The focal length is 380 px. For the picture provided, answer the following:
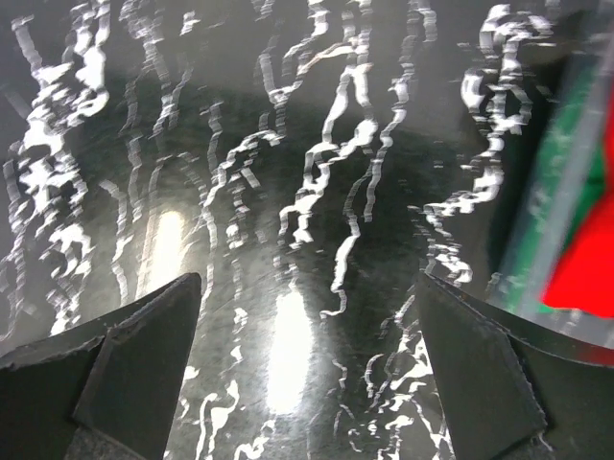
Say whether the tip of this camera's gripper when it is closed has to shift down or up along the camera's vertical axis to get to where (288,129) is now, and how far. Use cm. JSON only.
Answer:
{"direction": "up", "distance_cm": 10.2}

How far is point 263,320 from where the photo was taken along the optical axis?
1.035 feet

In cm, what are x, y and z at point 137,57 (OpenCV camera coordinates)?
(-13.6, -13.9, 29.2)

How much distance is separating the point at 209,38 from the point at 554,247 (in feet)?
0.934

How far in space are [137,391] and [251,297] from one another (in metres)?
0.217

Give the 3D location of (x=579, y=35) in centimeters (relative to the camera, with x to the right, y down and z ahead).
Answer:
(20.7, -15.3, 28.6)

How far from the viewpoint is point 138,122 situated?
0.298m

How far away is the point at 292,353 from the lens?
31.8 centimetres

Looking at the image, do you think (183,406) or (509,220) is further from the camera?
(183,406)

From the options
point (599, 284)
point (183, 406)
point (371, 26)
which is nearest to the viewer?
point (599, 284)

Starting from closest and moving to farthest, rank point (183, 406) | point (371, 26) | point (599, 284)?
point (599, 284), point (371, 26), point (183, 406)

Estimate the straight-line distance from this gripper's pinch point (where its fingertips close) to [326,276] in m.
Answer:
0.162

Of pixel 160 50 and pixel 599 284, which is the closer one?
pixel 599 284

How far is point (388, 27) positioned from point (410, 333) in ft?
0.805

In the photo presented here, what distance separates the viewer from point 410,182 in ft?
0.986

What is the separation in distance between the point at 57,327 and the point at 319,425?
0.795 feet

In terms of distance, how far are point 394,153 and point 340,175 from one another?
0.047 meters

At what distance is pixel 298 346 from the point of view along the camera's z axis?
1.042ft

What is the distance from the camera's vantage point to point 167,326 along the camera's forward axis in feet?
0.382

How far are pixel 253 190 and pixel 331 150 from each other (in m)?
0.070

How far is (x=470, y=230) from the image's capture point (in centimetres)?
30.4

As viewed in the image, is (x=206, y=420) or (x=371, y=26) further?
(x=206, y=420)

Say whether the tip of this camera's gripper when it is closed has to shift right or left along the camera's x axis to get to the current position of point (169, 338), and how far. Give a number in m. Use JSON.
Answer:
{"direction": "left", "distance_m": 0.043}

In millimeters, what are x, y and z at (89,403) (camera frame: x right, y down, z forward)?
(-45, 35, 76)

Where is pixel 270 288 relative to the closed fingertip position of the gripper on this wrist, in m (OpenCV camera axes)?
(-0.032, 0.026, 0.163)

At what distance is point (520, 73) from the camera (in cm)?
28.9

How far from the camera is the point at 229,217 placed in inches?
12.03
